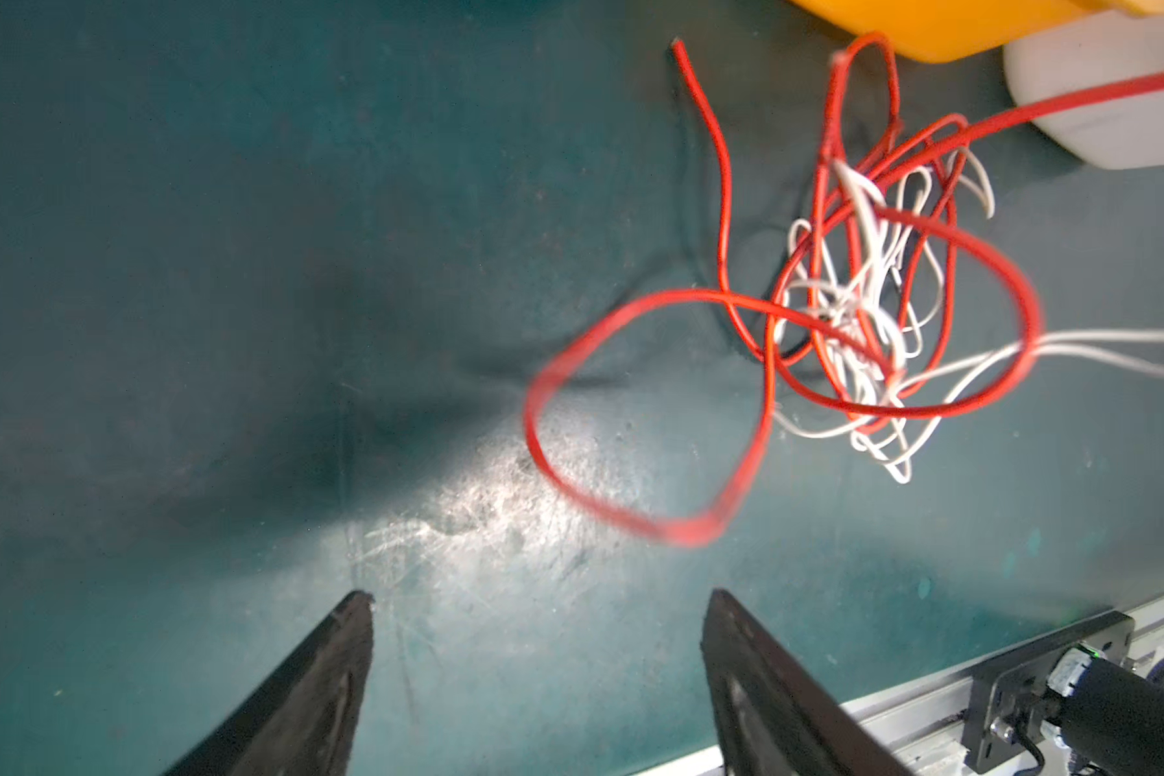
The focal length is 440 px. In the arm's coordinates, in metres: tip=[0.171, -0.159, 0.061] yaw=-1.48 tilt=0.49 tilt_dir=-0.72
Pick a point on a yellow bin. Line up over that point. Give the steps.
Yellow bin: at (938, 28)
Spot straight below the gripper: (477, 515)
Gap right in the picture ≈ 0.161 m
Gap up in the picture ≈ 0.156 m
Picture right, in the arm's axes = (cos(yaw), sin(yaw)) = (cos(-1.48), sin(-1.48)) = (0.091, -0.996)
Picture up, in the arm's axes = (-sin(yaw), cos(yaw)) = (0.996, 0.091)
Move = gap right * picture right + gap up * picture up = 0.161 * (0.091, -0.996) + 0.156 * (0.996, 0.091) = (0.170, -0.146) m
New position = tip + move = (0.171, -0.159) + (0.170, -0.146) = (0.341, -0.305) m
Distance to move = sqrt(0.170^2 + (-0.146)^2) = 0.224 m
Lined up already (within 0.02 m)? 0.224 >= 0.02, so no
